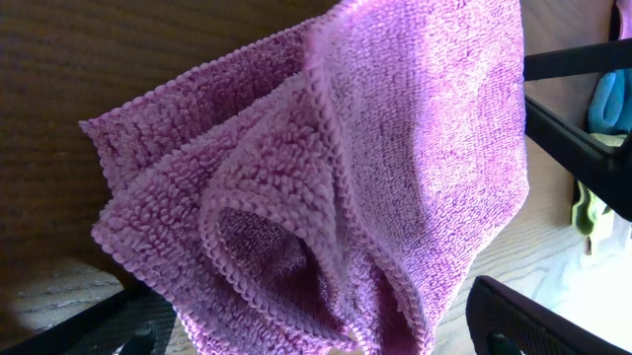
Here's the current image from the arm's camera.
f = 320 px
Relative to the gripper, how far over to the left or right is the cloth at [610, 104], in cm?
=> Right by 33 centimeters
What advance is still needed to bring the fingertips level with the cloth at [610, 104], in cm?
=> Roughly 29 centimeters
